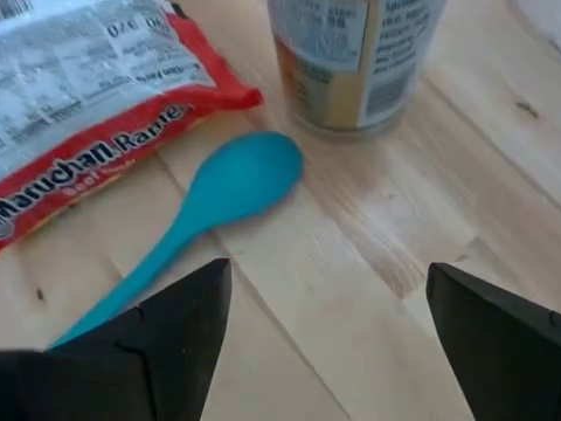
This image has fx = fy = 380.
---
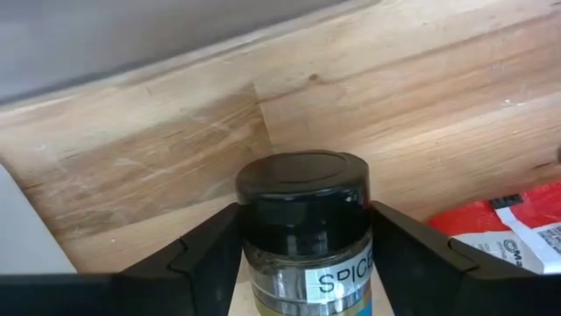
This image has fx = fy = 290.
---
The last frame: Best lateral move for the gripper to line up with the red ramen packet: right.
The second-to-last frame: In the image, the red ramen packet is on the left.
